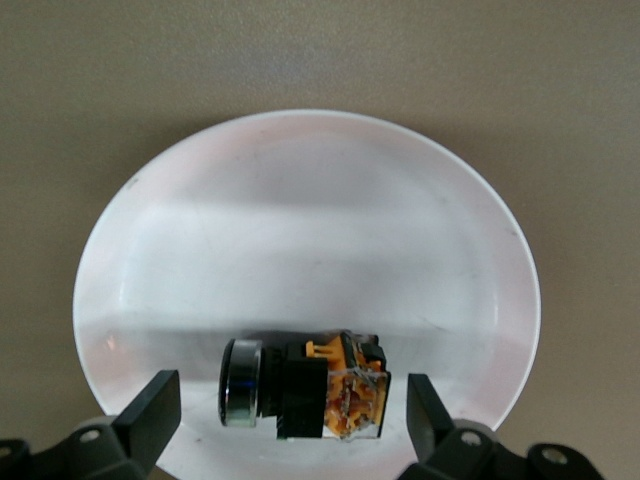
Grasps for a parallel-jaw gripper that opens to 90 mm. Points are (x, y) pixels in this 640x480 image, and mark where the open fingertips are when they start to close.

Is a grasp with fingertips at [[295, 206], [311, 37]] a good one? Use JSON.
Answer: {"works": true}

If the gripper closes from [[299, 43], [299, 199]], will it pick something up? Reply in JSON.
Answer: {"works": true}

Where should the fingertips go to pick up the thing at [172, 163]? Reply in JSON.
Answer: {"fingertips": [[285, 187], [295, 67]]}

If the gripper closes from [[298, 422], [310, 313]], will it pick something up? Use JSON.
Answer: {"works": true}

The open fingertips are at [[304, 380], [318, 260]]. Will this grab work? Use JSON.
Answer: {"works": false, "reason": "finger_hits_object"}

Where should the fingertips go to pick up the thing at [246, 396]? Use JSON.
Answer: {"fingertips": [[203, 363], [403, 371]]}

